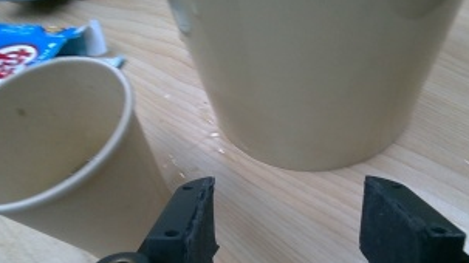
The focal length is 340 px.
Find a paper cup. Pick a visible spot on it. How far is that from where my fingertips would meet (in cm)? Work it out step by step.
Where the fingertips would meet: pixel (286, 197), depth ≈ 11.2 cm
Paper cup: pixel (47, 161), depth ≈ 16.7 cm
Ahead = object depth − fingertip depth = 16.7 − 11.2 = 5.5 cm
Right of the fingertips ≈ -11.5 cm
Down from the fingertips ≈ -1.5 cm
Straight-line distance = √(ahead² + right² + down²) = √(5.5² + (-11.5)² + (-1.5)²) = 12.8 cm
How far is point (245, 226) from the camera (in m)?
0.19
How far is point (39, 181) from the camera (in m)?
0.16
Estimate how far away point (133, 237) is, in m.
0.16
